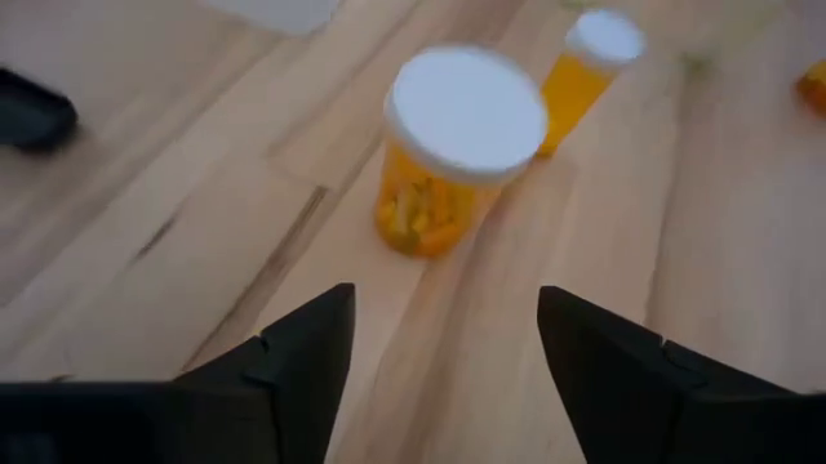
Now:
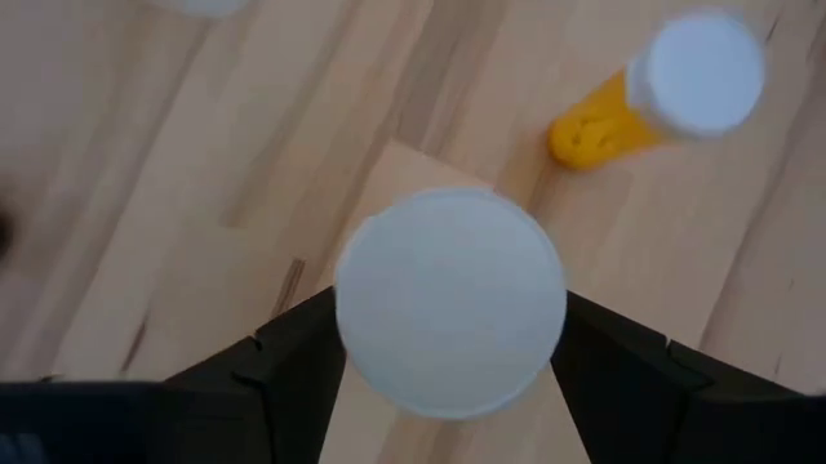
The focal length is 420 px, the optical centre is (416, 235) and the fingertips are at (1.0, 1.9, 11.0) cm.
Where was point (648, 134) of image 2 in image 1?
[586, 76]
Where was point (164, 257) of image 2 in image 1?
[206, 171]
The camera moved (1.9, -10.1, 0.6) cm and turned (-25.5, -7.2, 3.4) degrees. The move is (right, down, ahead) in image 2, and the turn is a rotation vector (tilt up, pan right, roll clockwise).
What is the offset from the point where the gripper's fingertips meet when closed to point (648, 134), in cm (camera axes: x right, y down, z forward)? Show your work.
Match in image 1: (586, 76)
Lens distortion: small
With the camera's turn undone = (586, 76) rotated by (25.5, 7.2, -3.4) degrees = (711, -251)
Shift in y = -251 - 134 = -385 px
Pixels from centre = -251 - 235 = -486 px
Depth = (focal length · move down - pixels from centre · move ahead) / shift = (420 · (-10.1) - (-486) · 0.6) / (-385) = (-4242 - (-291.6)) / (-385) = -3950.4 / (-385) = 10.3 cm
Right of the camera = (x - centre x) · depth / focal length = (648 - 416) · 10.3 / 420 = 5.7 cm
Down from the camera = (y - centre y) · depth / focal length = (134 - 235) · 10.3 / 420 = -2.5 cm
Offset = (right, down, depth) - fingertips = (5.7, -2.5, 10.3) - (1.0, 1.9, 11.0) = (4.7, -4.4, -0.7) cm
Between the fingers? no
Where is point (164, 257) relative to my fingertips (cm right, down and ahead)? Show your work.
Match in image 1: (206, 171)
Lens distortion: small
With the camera's turn undone = (206, 171) rotated by (25.5, 7.2, -3.4) degrees = (229, -25)
Shift in y = -25 - 257 = -282 px
Pixels from centre = -25 - 235 = -260 px
Depth = (focal length · move down - pixels from centre · move ahead) / shift = (420 · (-10.1) - (-260) · 0.6) / (-282) = (-4242 - (-156)) / (-282) = -4086 / (-282) = 14.5 cm
Right of the camera = (x - centre x) · depth / focal length = (164 - 416) · 14.5 / 420 = -8.7 cm
Down from the camera = (y - centre y) · depth / focal length = (257 - 235) · 14.5 / 420 = 0.8 cm
Offset = (right, down, depth) - fingertips = (-8.7, 0.8, 14.5) - (1.0, 1.9, 11.0) = (-9.7, -1.1, 3.5) cm
Between the fingers? no
